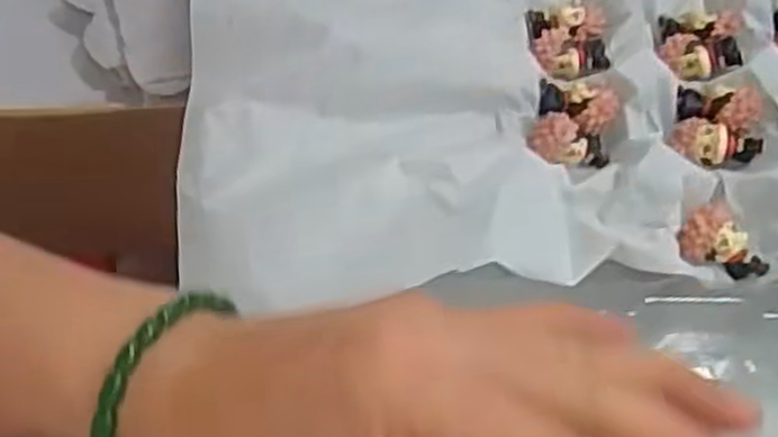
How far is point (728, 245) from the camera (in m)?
0.311
